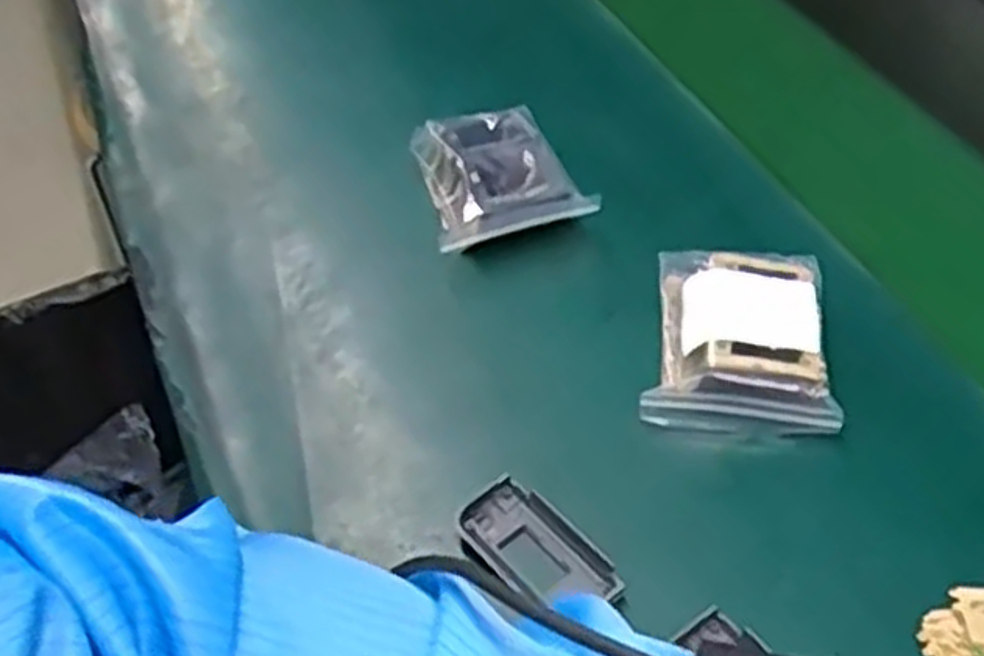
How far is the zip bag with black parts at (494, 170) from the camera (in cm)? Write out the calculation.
Edges: (437, 239), (598, 195)
True size ≈ 9.7 cm
Apparent size = √((598 - 437)² + (239 - 195)²) = 167 px
Focal length ≈ 1050 px
Depth = focal length · true size / apparent size = 1050 · 9.7 / 167 = 61.0 cm
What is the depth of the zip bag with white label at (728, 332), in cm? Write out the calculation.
Edges: (639, 411), (843, 411)
True size ≈ 10.2 cm
Apparent size = 843 - 639 = 204 px
Depth = focal length · true size / apparent size = 1050 · 10.2 / 204 = 52.5 cm
